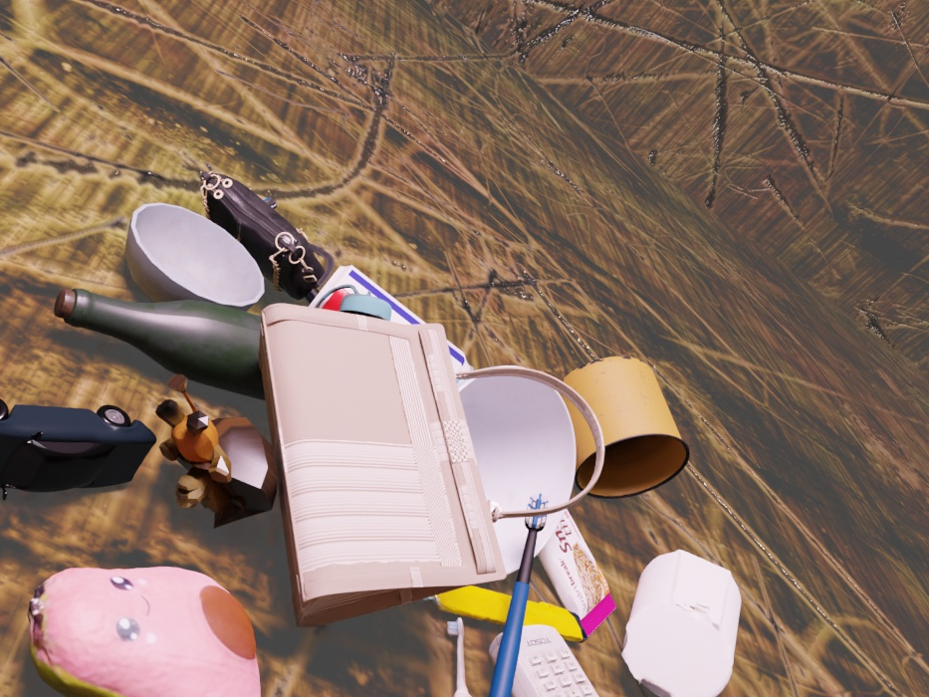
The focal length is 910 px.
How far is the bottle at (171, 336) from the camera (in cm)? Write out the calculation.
Opposite edges: (54, 302), (259, 358)
True size ~ 13.6 cm
Size in pixels = sqrt((259 - 54)**2 + (358 - 302)**2) = 213 px
Depth = focal length * true size / size in pixels = 910 * 13.6 / 213 = 58.1 cm
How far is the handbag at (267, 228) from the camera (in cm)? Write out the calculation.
Opposite edges: (200, 174), (319, 286)
True size ~ 12.9 cm
Size in pixels = sqrt((319 - 200)**2 + (286 - 174)**2) = 163 px
Depth = focal length * true size / size in pixels = 910 * 12.9 / 163 = 72.0 cm
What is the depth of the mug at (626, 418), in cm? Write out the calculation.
Opposite edges: (624, 357), (624, 497)
True size ~ 13.0 cm
Size in pixels = 497 - 357 = 140 px
Depth = focal length * true size / size in pixels = 910 * 13.0 / 140 = 84.5 cm
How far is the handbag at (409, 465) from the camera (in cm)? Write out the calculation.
Opposite edges: (319, 308), (319, 626)
True size ~ 18.7 cm
Size in pixels = 626 - 308 = 318 px
Depth = focal length * true size / size in pixels = 910 * 18.7 / 318 = 53.5 cm
